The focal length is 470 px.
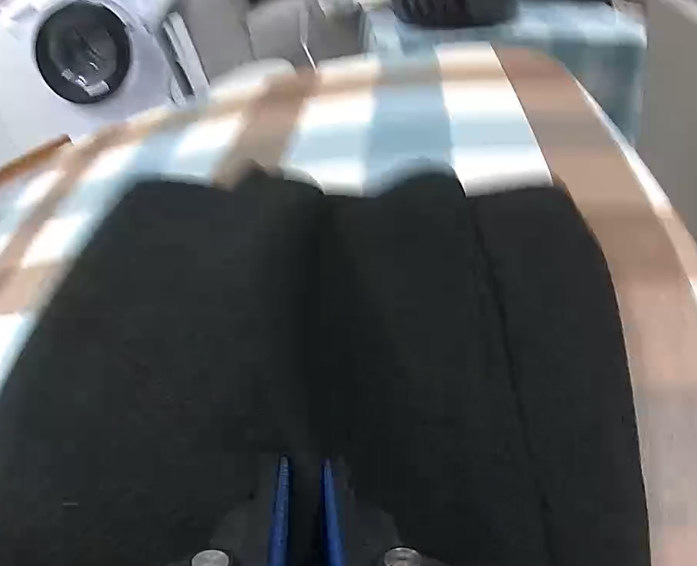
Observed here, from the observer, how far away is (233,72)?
1.597 metres

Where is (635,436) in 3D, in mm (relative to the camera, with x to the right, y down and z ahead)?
(112, 53, 148)

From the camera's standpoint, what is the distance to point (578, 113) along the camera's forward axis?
0.347 m

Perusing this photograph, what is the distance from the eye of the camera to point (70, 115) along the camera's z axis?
6.304ft

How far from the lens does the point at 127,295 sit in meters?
0.229

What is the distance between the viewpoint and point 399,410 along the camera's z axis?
17.2 cm

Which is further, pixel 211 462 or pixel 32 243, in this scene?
pixel 32 243

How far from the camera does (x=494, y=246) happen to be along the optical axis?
23.0 cm

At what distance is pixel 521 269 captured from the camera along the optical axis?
21.5cm

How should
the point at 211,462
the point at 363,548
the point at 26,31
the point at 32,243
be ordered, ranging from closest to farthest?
the point at 363,548, the point at 211,462, the point at 32,243, the point at 26,31

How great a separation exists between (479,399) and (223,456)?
0.100m

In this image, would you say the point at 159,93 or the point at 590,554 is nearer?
the point at 590,554

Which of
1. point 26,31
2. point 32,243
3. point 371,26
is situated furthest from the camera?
point 26,31

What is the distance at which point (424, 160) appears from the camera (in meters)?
0.339

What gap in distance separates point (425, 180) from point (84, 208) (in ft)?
1.089

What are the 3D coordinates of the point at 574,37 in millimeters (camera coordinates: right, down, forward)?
(459, -510, 772)

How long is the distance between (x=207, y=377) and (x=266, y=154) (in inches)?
9.85

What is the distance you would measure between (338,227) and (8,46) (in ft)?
7.975

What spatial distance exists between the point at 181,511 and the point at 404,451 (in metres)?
0.084

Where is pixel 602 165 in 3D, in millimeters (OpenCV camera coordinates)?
(181, -89, 292)

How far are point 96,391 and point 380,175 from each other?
23.8cm

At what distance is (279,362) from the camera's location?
189 millimetres

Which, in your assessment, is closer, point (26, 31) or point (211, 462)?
point (211, 462)
